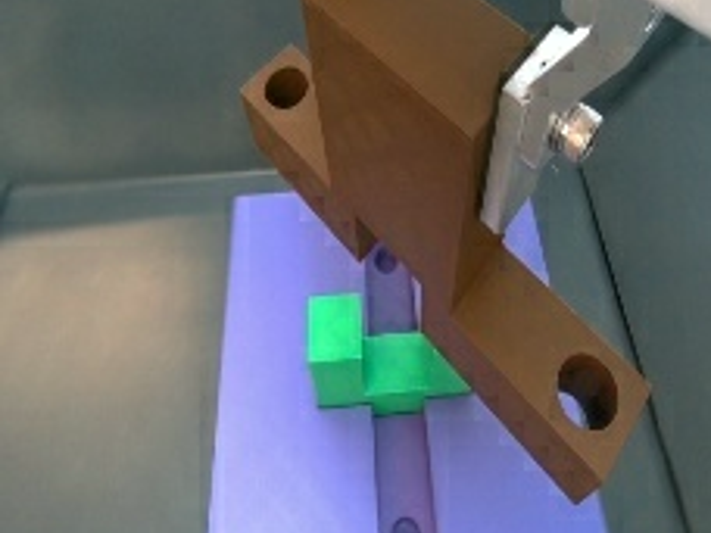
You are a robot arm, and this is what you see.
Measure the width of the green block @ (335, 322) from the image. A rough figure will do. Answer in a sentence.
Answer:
The breadth of the green block @ (335, 322) is about 3 cm.
